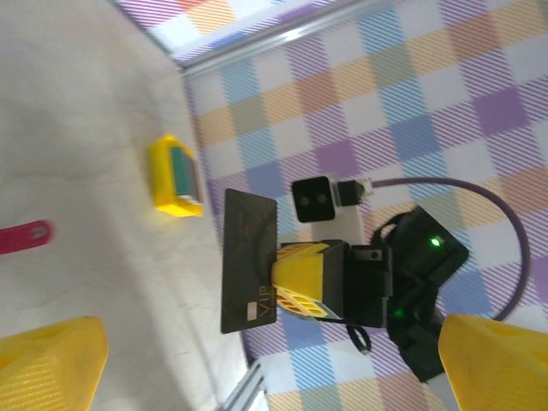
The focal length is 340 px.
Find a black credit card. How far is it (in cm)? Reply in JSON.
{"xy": [250, 241], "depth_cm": 21.3}
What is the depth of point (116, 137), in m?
0.481
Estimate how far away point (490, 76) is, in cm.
71.2
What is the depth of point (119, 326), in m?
0.389
